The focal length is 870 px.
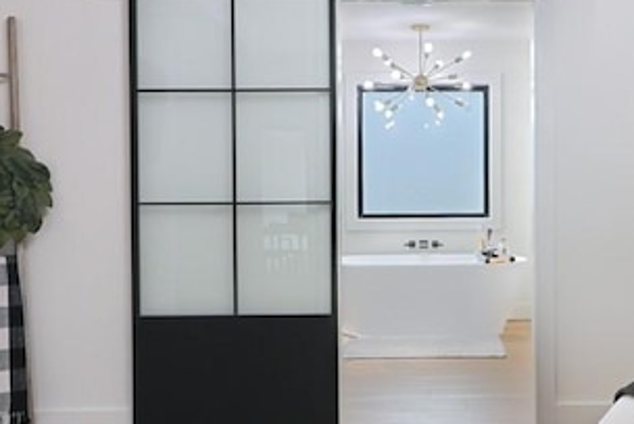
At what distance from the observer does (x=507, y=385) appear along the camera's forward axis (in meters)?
4.89

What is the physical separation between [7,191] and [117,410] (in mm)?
1111

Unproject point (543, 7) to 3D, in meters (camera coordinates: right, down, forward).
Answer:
(1.06, -0.96, 3.99)

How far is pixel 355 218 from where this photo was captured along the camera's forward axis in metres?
7.61

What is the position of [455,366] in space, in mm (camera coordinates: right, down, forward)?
(886, 984, 5467)

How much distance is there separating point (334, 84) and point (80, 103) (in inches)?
46.2

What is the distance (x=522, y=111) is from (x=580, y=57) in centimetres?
356

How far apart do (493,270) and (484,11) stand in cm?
184

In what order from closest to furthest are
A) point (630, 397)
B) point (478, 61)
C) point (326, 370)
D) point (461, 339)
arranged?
point (630, 397)
point (326, 370)
point (461, 339)
point (478, 61)

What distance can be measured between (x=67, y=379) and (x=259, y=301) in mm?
951

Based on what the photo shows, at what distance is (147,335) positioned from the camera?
4.09 m

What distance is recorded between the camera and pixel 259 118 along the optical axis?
13.5 feet

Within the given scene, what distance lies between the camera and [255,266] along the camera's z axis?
13.5 ft

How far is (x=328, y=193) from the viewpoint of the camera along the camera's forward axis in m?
4.07

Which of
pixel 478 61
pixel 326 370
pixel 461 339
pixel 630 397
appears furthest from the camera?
pixel 478 61

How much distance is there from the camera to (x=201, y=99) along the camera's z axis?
4.13m

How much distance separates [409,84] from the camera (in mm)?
7469

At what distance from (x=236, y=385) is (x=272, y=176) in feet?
3.20

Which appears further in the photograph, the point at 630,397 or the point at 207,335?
the point at 207,335

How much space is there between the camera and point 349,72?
7.49 meters

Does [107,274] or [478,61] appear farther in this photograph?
[478,61]

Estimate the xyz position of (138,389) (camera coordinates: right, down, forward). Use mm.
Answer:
(-807, 813, 4095)

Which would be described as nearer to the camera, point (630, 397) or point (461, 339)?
point (630, 397)
